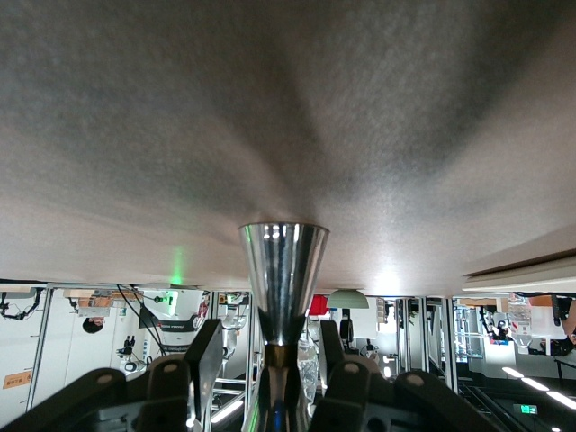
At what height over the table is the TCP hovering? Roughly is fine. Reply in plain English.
The tool tip's height over the table is 0.05m.

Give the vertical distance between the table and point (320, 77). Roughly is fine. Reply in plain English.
Measured up from the table, point (320, 77) is at 0.00m.

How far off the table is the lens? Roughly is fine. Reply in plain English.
The lens's height over the table is 0.03m.

